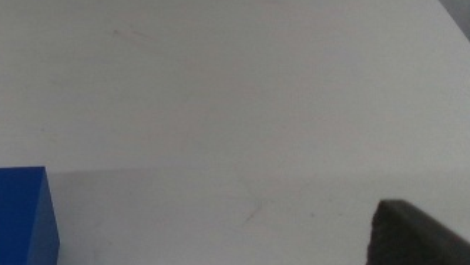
Along the tool's pointing axis, how far past the tip is the blue cube (millimeters)? Digits only. 134
Before grasping the blue cube, does the gripper need to go left? Write 1 for yes and 0 for no. 1
